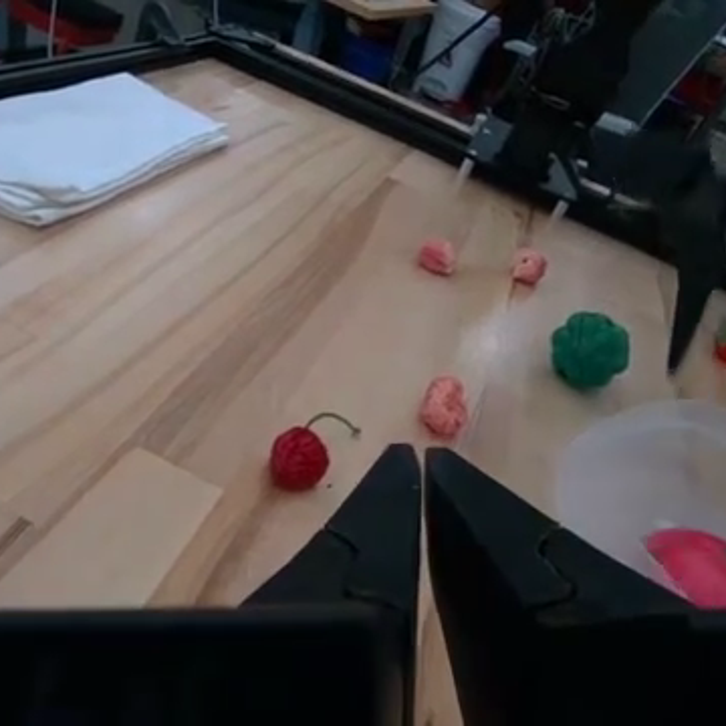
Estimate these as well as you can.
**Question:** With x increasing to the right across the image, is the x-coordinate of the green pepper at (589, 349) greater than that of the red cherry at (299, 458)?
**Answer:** Yes.

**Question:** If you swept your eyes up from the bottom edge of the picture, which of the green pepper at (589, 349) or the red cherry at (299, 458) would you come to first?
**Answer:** The red cherry.

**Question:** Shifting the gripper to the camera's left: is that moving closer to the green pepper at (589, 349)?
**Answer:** No.

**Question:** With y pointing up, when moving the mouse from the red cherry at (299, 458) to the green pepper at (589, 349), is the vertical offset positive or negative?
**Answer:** Positive.

